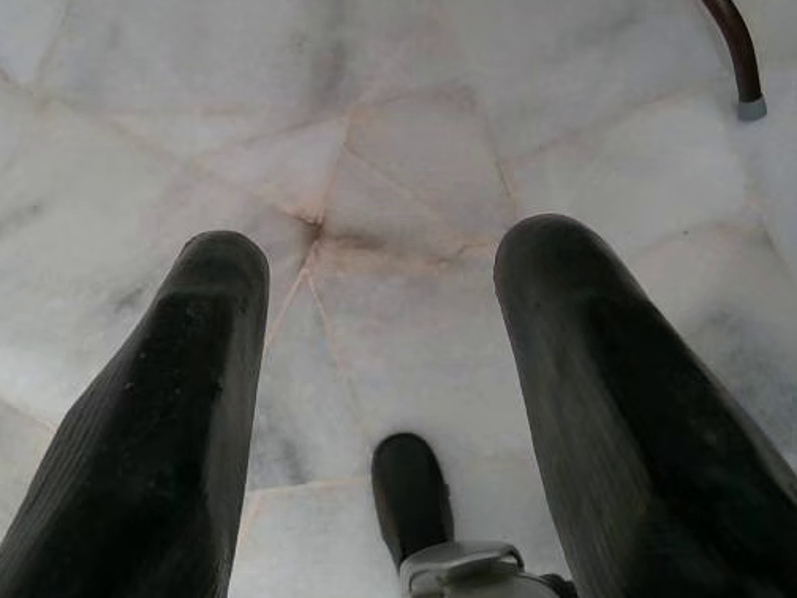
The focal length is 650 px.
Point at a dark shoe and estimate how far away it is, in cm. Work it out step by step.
Location: (408, 484)
Edges: (377, 508), (443, 482)
Size in pixels = √((443 − 377)² + (508 − 482)²) = 71 px
Physical size ≈ 6.8 cm
Depth = focal length × physical size / size in pixels = 650 × 6.8 / 71 = 62.3 cm
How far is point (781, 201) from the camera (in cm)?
69.4
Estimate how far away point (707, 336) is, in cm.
66.5
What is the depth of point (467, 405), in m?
0.657
